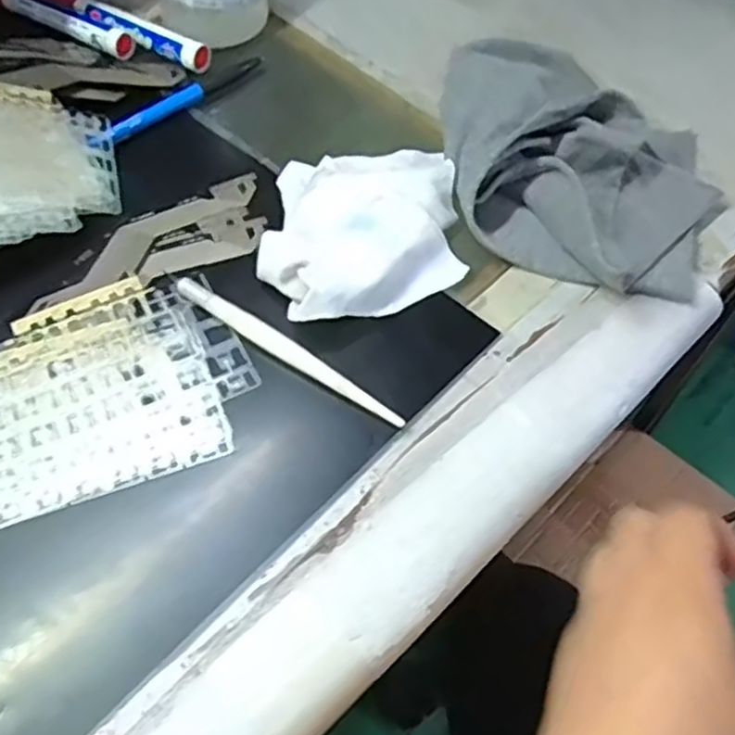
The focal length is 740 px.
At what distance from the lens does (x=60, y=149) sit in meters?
0.391

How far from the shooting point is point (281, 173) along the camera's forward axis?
0.416 metres

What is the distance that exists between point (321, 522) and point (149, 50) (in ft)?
1.096

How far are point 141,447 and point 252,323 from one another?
77 mm

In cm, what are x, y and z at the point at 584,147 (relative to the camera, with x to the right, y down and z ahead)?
(11.6, -11.7, 39.3)

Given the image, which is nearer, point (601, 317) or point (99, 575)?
point (99, 575)

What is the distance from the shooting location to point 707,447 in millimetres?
1332

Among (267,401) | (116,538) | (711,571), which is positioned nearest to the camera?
(711,571)

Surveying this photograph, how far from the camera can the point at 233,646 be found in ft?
0.915

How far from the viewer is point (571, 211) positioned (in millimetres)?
371

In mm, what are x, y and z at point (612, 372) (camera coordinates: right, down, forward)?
(116, 2, 348)

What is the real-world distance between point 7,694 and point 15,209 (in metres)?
0.218

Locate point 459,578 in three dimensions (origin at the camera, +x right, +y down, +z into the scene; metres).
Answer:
(0.037, 0.085, 0.295)

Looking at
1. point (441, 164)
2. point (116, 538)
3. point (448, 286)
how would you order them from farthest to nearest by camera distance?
1. point (441, 164)
2. point (448, 286)
3. point (116, 538)

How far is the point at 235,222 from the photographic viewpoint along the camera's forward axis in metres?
0.394

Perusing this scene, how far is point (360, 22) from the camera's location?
19.56 inches

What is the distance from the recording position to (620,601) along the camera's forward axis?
0.947ft

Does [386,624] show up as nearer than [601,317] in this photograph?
Yes

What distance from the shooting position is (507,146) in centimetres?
38.5

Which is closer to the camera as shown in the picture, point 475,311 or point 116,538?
point 116,538

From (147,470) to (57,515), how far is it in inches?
1.59

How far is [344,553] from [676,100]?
0.354 metres

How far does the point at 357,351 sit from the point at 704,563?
0.172 metres
